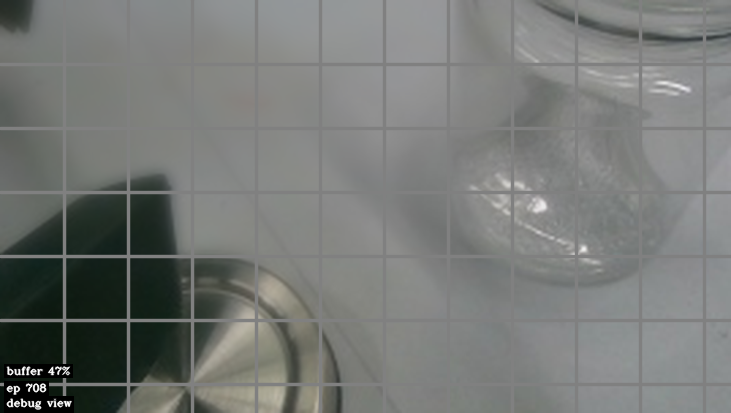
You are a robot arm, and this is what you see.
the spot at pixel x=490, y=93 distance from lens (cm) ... 22.0
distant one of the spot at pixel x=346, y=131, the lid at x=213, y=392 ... spot at pixel x=346, y=131
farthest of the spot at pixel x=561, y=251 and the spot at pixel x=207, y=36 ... spot at pixel x=207, y=36
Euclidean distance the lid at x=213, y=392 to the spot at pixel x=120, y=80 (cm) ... 14.1
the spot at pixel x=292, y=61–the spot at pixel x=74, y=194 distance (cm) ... 9.2
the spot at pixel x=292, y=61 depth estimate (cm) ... 23.7
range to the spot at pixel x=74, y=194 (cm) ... 20.9
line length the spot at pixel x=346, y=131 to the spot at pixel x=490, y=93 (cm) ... 5.7
